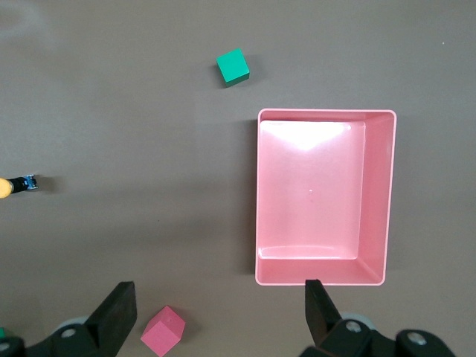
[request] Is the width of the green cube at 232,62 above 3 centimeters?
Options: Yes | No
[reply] Yes
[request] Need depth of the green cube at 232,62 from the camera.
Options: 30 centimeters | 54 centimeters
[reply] 54 centimeters
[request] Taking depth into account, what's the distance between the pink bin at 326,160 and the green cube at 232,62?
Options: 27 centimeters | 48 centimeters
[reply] 27 centimeters
